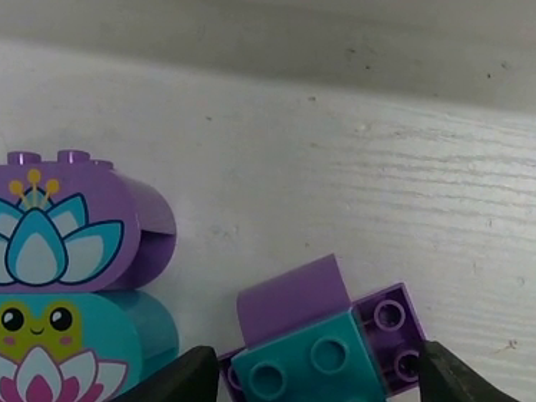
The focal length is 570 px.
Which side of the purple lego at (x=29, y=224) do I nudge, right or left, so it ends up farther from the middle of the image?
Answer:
Right
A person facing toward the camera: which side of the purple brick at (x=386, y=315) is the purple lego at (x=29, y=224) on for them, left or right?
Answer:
Right
